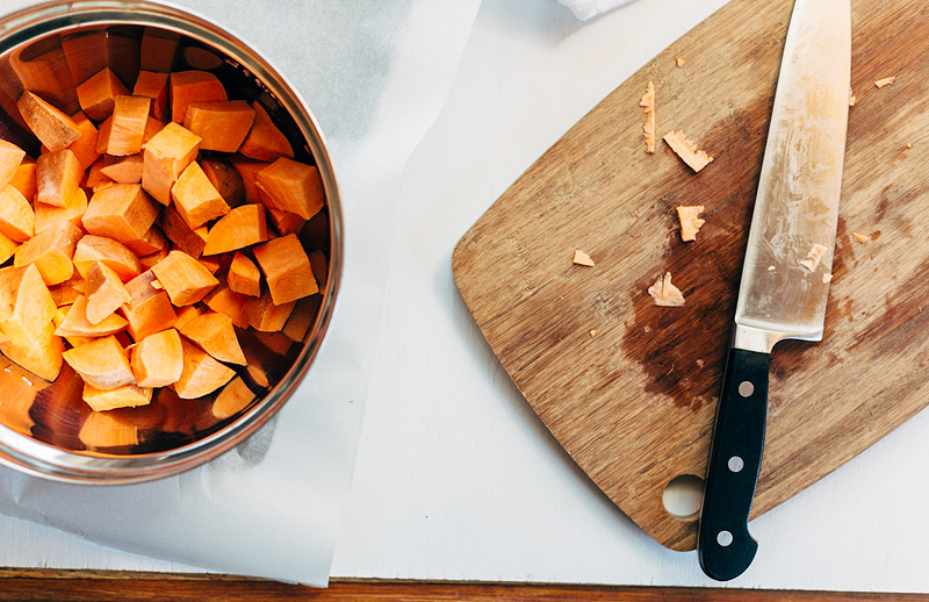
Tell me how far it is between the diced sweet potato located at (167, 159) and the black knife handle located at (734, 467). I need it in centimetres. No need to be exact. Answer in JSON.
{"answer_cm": 32}
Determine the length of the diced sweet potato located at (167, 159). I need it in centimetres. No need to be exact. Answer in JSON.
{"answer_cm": 3}
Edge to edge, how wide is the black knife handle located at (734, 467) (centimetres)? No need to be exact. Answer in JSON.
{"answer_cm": 3}
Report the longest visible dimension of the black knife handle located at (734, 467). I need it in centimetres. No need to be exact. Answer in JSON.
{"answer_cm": 12}
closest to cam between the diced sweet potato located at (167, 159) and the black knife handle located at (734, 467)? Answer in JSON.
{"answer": "diced sweet potato"}
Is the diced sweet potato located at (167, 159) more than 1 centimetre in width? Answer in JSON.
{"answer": true}
